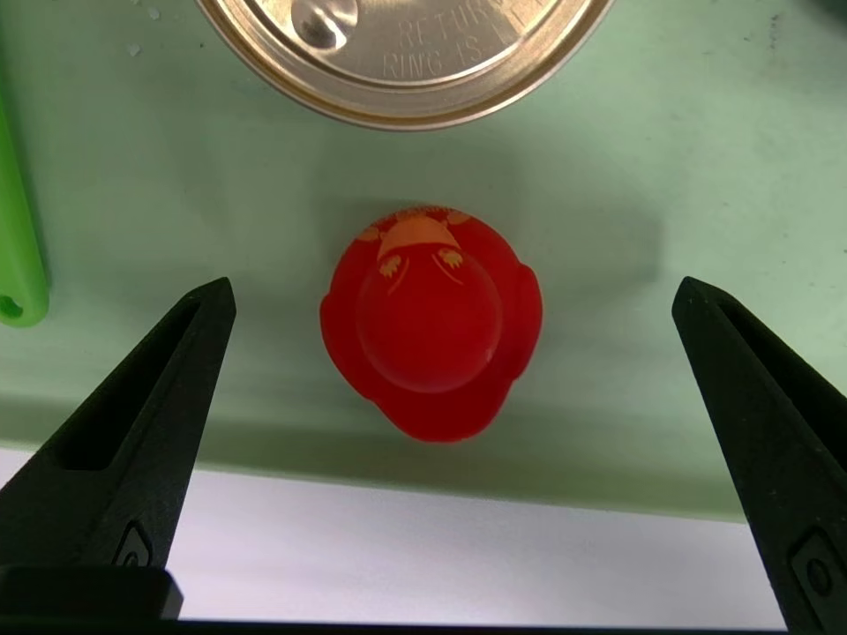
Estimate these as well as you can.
To place the red toy at the green tray located at [733, 155], the robot would have to move it horizontally to the right in the image.
The way the green tray located at [733, 155] must go, vertically in the frame, to land at the red toy is down.
